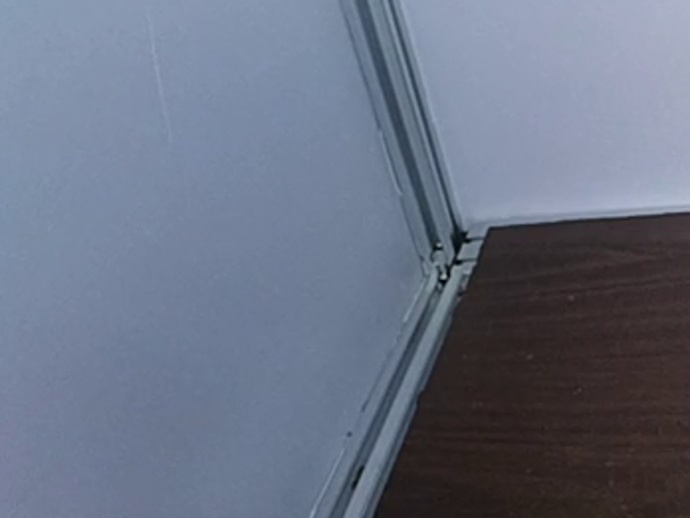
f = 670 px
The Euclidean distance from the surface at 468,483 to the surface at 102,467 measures 6.4 inches.
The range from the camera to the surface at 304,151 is 15.3 inches.
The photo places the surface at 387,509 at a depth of 11.6 inches.
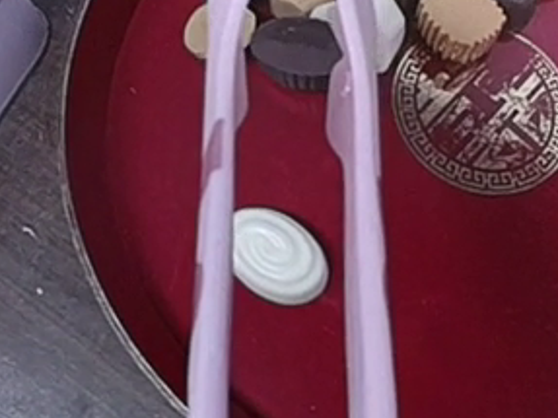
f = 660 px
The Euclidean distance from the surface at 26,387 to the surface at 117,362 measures 1.4 inches.
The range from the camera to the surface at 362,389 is 3.4 inches.
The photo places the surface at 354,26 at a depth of 5.0 inches.
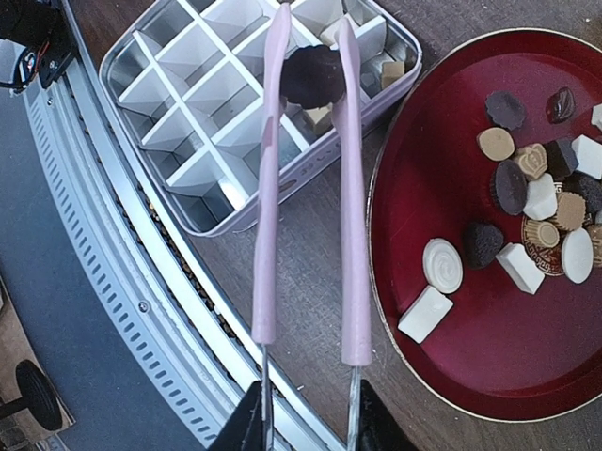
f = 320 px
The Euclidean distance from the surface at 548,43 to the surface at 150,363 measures 17.3 inches.
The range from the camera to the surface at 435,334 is 8.3 inches.
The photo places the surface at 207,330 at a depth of 9.8 inches.
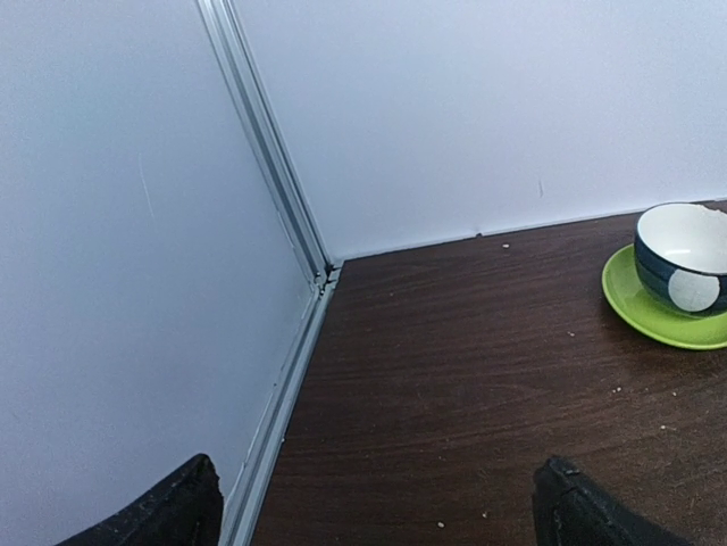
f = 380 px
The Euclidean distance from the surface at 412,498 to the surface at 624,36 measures 20.1 inches.
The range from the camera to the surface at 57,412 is 6.0 inches.
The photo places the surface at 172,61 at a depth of 11.3 inches.
